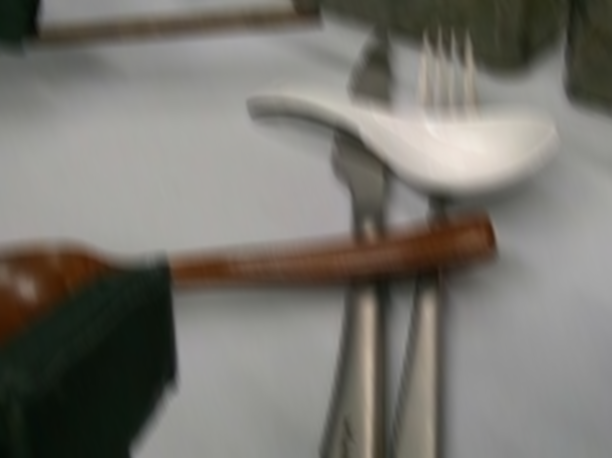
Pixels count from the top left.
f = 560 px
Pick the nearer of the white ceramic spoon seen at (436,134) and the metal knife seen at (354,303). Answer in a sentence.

The metal knife is nearer.

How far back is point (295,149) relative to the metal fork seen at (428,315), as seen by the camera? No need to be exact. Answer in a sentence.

That's about 7 centimeters.

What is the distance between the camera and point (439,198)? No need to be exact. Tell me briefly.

18 centimeters, roughly.

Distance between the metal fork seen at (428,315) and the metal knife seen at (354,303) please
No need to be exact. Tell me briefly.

roughly 2 centimeters

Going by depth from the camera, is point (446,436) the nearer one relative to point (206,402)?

yes

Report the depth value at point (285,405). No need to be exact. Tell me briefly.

Roughly 14 centimeters.

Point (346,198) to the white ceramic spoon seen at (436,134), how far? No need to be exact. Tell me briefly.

Somewhere around 4 centimeters.

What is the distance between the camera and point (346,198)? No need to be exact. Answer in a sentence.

It's about 19 centimeters away.

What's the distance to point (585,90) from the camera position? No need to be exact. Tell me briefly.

Somewhere near 20 centimeters.

